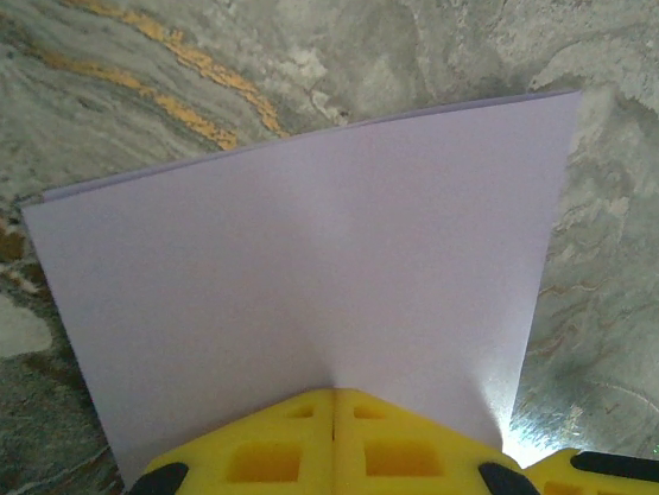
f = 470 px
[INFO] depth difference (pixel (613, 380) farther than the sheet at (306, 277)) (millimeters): 116
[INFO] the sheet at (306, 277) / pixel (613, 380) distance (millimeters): 176
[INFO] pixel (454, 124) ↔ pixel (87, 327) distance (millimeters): 70
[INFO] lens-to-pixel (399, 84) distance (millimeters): 78
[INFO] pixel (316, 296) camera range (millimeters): 82
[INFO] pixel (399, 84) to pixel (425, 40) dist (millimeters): 9
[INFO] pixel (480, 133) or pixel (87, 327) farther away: pixel (480, 133)
